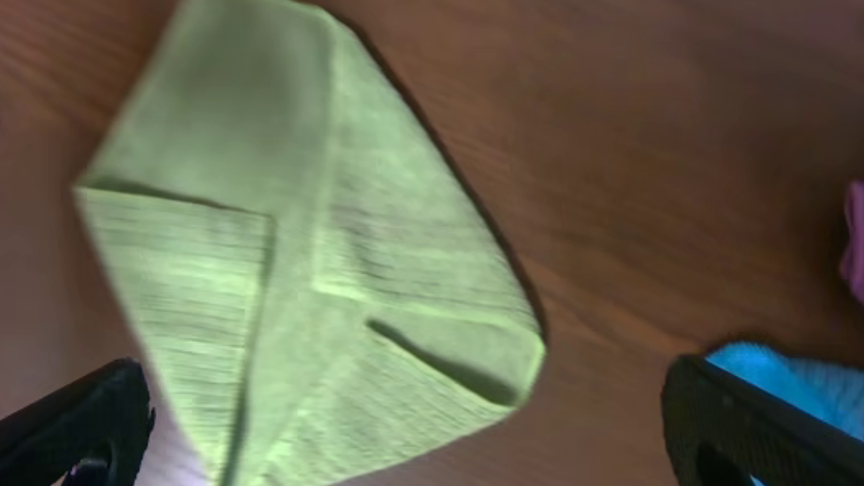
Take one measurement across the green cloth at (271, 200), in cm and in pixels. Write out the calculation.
Physical span ≈ 32.9 cm
Edges: (177, 11), (402, 460)
Span in the image = sqrt((402 - 177)^2 + (460 - 11)^2) = 502 px
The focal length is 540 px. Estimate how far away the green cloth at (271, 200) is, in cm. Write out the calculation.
Distance = focal length * physical span / span in the image = 540 * 32.9 / 502 = 35.4 cm
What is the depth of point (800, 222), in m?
0.315
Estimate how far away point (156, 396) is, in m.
0.314
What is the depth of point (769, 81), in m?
0.336
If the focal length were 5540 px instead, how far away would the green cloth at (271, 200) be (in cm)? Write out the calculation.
Distance = focal length * physical span / span in the image = 5540 * 32.9 / 502 = 363.1 cm
